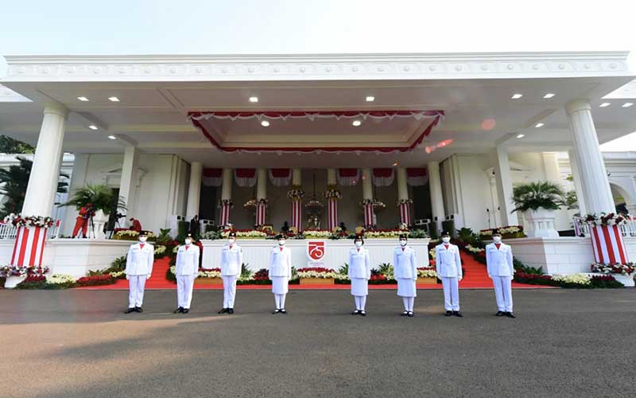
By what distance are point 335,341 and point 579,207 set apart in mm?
16050

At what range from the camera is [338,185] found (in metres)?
22.1

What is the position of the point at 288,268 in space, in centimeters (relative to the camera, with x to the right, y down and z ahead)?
(-60, 141, 559)

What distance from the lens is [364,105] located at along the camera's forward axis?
989cm

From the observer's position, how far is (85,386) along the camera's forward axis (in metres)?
2.39

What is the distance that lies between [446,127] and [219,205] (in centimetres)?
1376

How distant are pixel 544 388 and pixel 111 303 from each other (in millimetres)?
7568

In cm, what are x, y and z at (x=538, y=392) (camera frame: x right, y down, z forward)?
(181, 159, 226)

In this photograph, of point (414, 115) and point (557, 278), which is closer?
point (557, 278)

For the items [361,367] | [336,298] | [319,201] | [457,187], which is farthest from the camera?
[319,201]

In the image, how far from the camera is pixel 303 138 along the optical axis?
45.1 feet

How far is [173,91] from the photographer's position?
897 cm

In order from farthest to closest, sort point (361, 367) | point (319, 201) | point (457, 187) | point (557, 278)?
point (319, 201) > point (457, 187) > point (557, 278) > point (361, 367)

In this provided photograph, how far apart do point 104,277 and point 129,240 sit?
3111mm

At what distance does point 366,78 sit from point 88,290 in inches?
404

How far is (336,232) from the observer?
35.7 feet

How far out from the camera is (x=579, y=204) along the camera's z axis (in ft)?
44.2

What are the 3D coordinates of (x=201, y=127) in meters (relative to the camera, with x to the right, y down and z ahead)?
(-4.75, -2.90, 11.27)

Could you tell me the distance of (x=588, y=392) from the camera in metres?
2.25

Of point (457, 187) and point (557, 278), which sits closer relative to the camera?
point (557, 278)

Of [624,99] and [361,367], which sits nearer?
[361,367]

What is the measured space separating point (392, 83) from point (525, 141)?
31.4ft

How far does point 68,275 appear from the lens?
8820 millimetres
